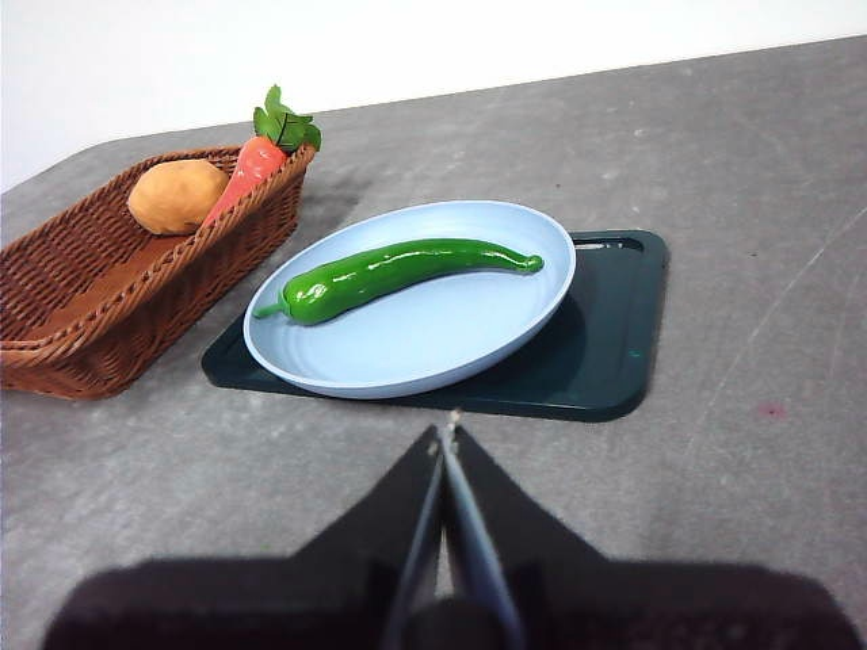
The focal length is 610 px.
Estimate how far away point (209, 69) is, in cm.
82.3
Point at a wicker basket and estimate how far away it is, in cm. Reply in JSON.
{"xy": [64, 283], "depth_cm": 48.6}
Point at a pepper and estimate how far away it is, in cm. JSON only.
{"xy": [335, 287], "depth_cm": 37.1}
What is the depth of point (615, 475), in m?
0.254
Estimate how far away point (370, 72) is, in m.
0.759
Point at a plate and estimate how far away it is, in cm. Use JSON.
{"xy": [426, 337], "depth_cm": 35.0}
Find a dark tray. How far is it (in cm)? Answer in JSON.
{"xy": [583, 369], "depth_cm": 30.4}
